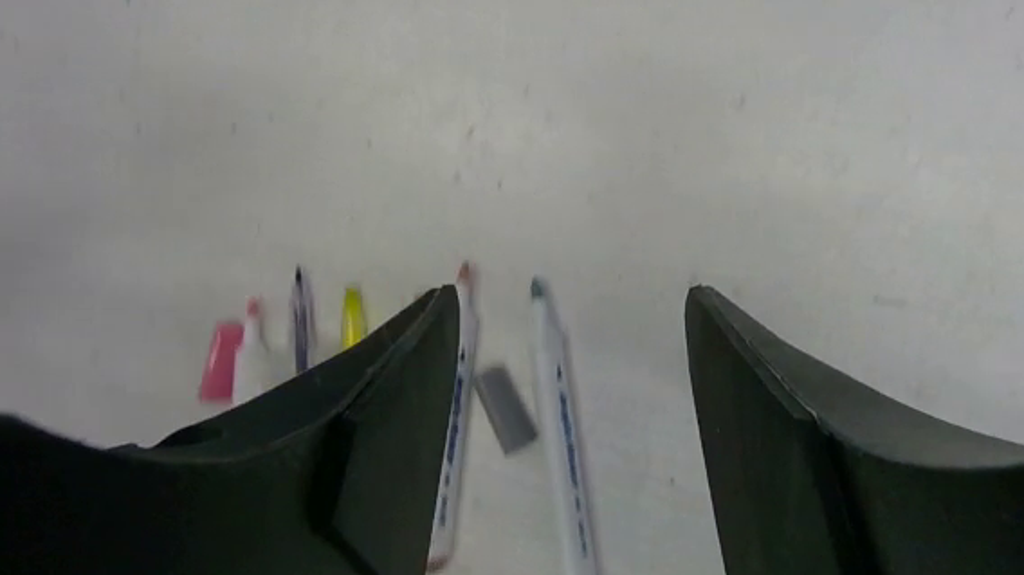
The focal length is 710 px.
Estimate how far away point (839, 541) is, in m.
0.06
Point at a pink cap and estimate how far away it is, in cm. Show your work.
Location: (215, 388)
Edge pixels: (214, 401), (228, 321)
Apparent size = √((228 − 214)² + (401 − 321)²) = 81 px
Real size ≈ 3.3 cm
Depth = focal length × real size ÷ apparent size = 710 × 3.3 ÷ 81 = 28.9 cm
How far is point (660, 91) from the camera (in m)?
0.26
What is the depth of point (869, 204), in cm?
23.3
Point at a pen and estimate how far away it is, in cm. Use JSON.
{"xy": [552, 370], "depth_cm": 25.5}
